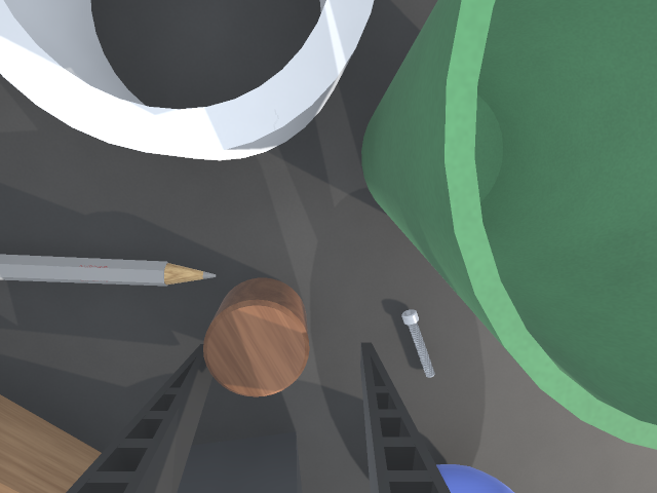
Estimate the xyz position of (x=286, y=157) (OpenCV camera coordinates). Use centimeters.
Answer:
(-1.5, -3.3, 14.0)

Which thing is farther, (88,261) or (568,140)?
(88,261)

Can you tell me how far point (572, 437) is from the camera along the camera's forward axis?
0.177 metres

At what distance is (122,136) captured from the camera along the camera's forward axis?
89 millimetres

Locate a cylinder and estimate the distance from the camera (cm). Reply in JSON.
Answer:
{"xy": [258, 338], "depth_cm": 12.2}

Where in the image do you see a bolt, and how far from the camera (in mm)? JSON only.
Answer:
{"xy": [418, 340], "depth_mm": 154}

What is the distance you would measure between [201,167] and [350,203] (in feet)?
0.185

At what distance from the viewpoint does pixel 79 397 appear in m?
0.150

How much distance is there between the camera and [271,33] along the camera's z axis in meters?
0.131

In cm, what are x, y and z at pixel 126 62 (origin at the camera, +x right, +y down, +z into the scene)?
(-6.9, -6.3, 12.8)

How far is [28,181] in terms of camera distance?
0.435ft

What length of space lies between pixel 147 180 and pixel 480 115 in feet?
0.407

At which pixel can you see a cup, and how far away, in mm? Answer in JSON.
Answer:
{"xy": [537, 188], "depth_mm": 124}

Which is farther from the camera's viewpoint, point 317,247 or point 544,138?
point 317,247

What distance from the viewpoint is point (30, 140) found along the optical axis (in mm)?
130

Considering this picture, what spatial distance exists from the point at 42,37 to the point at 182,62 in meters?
0.046

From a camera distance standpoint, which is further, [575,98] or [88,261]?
[88,261]

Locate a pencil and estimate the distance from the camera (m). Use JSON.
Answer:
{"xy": [95, 270], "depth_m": 0.132}

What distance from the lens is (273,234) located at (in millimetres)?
145

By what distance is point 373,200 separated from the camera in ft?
0.479

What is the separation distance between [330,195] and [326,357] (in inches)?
2.63
